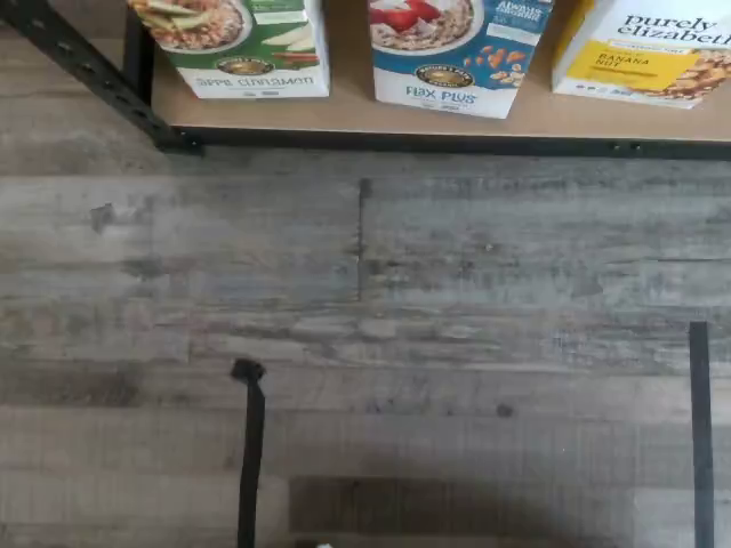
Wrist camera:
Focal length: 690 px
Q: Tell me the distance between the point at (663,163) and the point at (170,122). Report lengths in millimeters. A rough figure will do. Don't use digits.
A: Five hundred one millimetres.
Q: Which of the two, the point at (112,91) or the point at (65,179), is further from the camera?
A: The point at (65,179).
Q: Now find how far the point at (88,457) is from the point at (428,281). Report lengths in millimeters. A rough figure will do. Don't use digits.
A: Four hundred four millimetres.
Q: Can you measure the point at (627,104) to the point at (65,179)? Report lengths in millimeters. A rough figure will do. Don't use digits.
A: Five hundred eighty-four millimetres.
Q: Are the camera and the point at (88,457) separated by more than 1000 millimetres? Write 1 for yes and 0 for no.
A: 0
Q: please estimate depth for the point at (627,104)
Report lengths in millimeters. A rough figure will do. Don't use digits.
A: Six hundred fifty-two millimetres.
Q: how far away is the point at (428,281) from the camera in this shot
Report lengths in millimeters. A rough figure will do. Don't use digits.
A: Seven hundred twenty-three millimetres.
